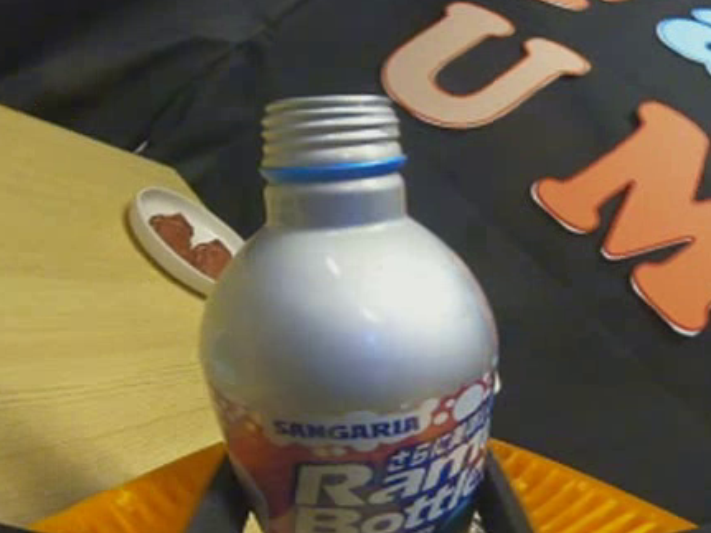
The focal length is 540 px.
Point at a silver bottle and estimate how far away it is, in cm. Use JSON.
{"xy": [350, 339], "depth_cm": 9.2}
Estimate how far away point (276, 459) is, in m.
0.101
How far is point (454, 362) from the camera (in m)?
0.097
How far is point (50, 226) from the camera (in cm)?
42.3
